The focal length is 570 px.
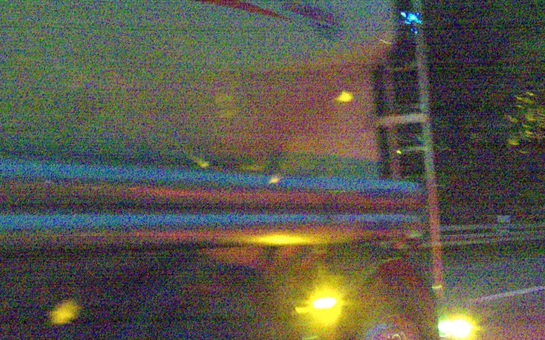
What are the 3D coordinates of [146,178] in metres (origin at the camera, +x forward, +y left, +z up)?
(2.56, 0.56, -0.04)

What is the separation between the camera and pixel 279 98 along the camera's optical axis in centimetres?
323

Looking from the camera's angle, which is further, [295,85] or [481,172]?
[481,172]

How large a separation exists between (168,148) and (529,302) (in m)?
8.03

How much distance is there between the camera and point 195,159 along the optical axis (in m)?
3.00

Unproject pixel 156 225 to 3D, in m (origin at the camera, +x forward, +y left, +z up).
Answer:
(2.53, 0.52, -0.24)

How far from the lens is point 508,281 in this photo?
11.7 metres

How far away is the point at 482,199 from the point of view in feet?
73.2

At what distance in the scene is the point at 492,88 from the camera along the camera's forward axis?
58.1 feet

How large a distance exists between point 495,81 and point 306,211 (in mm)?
16624

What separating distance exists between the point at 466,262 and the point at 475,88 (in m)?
6.44

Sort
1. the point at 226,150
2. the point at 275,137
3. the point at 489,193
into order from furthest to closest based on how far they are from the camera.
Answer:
1. the point at 489,193
2. the point at 275,137
3. the point at 226,150

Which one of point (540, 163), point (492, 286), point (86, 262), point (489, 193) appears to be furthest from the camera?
point (540, 163)

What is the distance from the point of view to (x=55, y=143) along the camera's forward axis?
8.01 feet

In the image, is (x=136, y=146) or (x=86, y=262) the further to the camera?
(x=86, y=262)

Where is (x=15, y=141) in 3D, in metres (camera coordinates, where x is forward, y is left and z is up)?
(2.36, 1.05, 0.11)

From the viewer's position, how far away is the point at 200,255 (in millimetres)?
3354

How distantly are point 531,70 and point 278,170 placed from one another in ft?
56.5

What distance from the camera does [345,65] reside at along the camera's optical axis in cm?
346

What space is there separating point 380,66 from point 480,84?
609 inches

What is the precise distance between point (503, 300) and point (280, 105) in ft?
24.2

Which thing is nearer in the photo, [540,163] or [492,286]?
[492,286]

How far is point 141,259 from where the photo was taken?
10.1 ft
